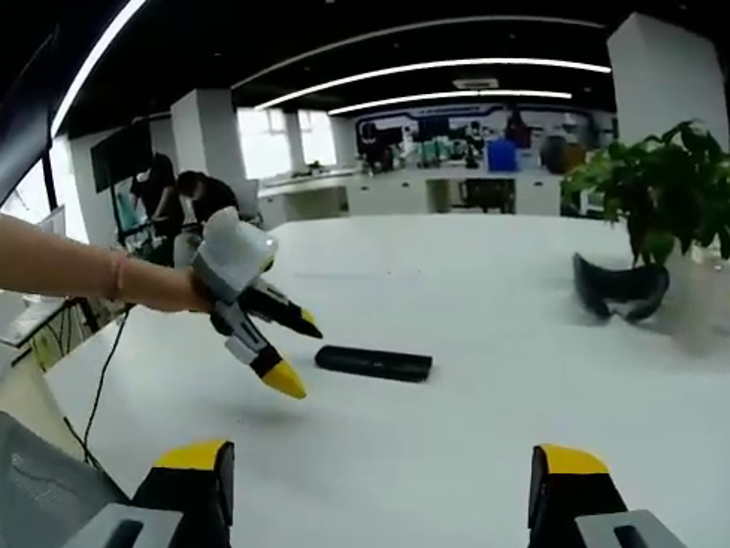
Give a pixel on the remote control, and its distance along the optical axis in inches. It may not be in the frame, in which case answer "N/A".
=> <373, 362>, 14.9 inches
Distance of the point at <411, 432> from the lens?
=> roughly 11.2 inches
